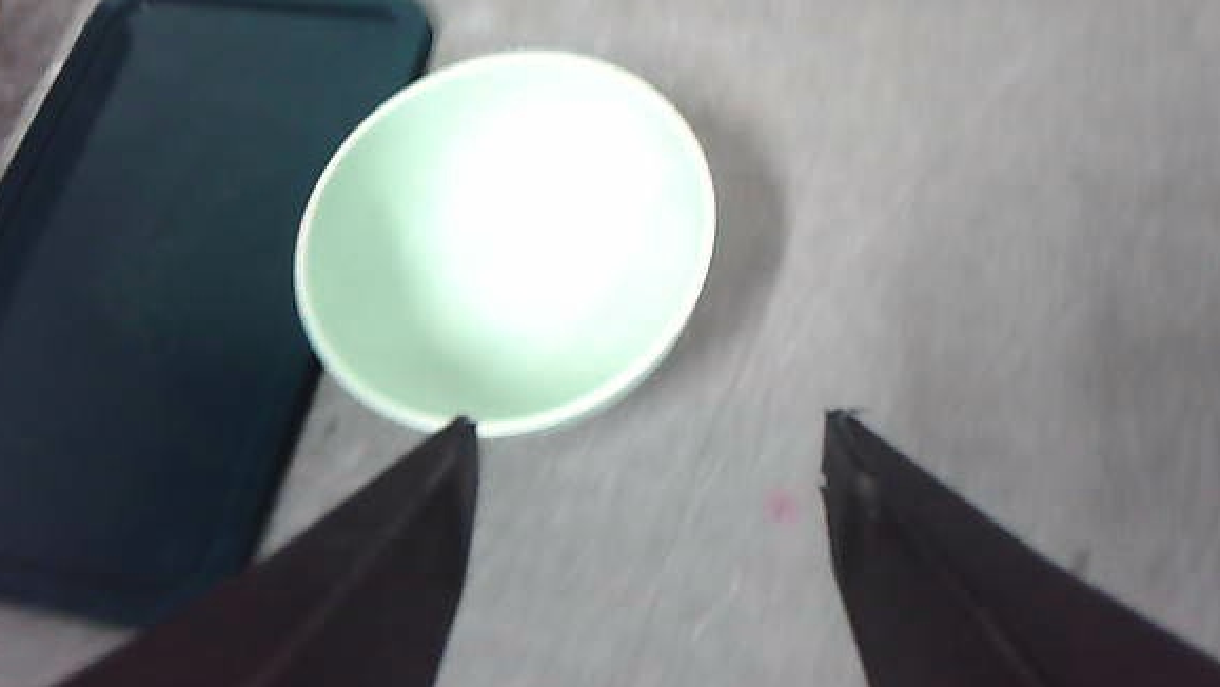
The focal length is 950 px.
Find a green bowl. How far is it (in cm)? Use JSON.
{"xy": [504, 249], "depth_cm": 36.6}
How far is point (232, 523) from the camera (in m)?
0.32
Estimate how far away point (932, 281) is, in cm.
33.6
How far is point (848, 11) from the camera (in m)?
0.40
